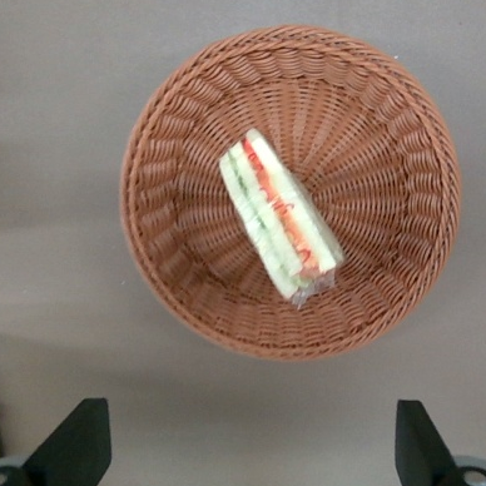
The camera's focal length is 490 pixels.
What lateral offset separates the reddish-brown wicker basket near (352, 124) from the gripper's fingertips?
67 millimetres right
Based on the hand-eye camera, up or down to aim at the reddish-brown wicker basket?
up
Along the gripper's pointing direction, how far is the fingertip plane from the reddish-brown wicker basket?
292 millimetres
